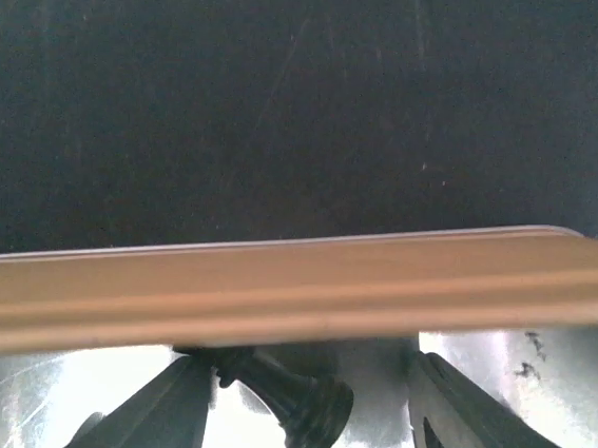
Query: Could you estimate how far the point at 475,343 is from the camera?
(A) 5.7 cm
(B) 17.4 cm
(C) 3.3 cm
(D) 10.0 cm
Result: D
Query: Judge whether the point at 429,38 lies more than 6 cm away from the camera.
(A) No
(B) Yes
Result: B
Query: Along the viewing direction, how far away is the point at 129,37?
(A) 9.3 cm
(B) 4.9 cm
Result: A
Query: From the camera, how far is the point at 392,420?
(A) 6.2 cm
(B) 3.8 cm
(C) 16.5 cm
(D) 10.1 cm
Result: D
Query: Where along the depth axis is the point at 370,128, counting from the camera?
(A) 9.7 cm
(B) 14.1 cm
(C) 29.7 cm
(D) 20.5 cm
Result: A
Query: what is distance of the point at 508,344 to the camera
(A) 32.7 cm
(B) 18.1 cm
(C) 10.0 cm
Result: C
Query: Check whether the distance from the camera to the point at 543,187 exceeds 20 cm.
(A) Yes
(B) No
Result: B
